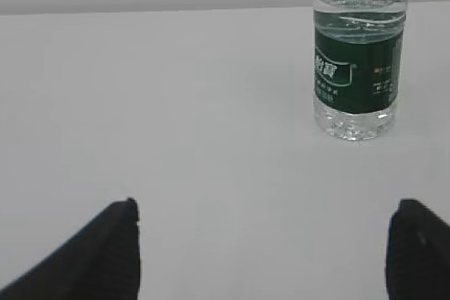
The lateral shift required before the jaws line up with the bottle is 6.5cm to the right.
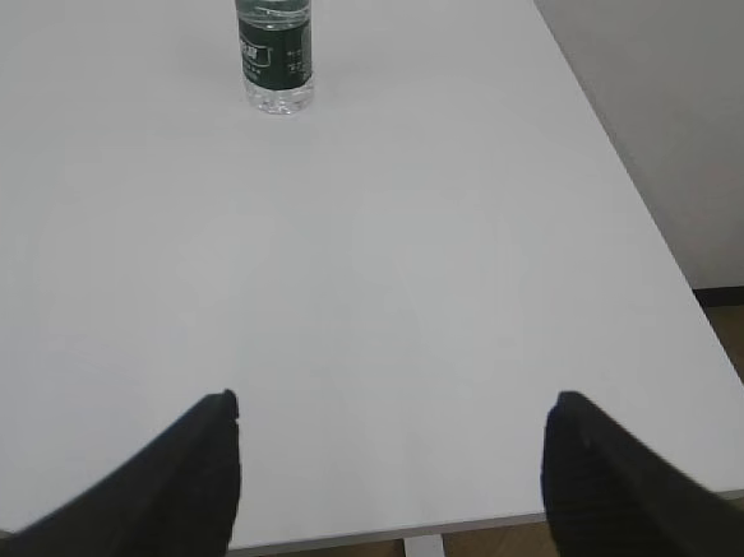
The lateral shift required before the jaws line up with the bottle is 8.1cm to the left.
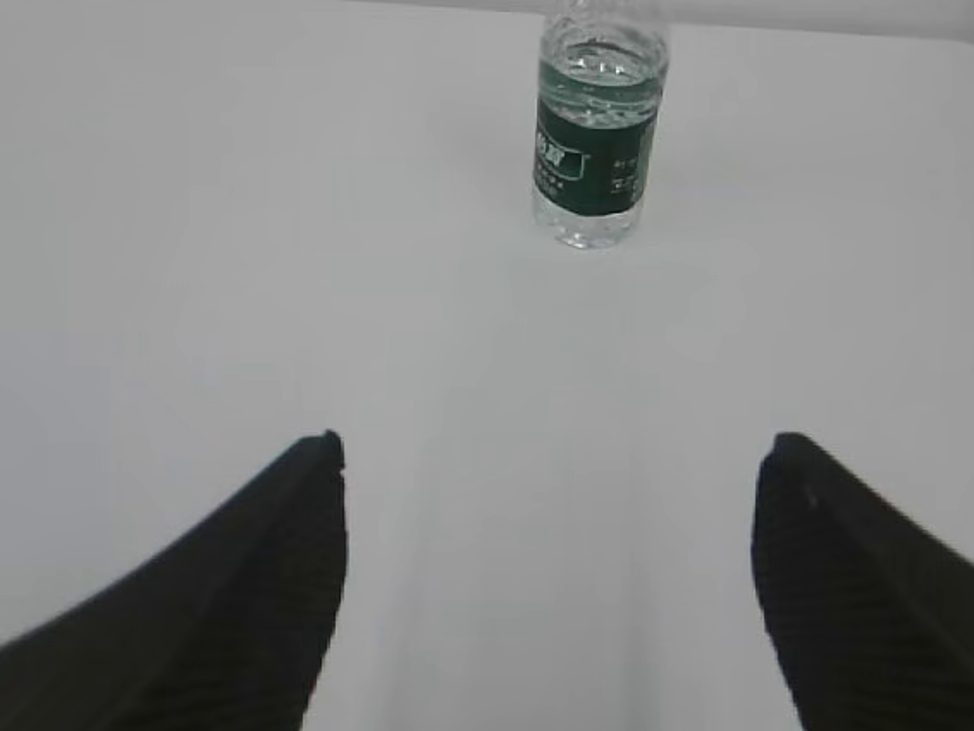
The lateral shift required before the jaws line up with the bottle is 3.2cm to the right.
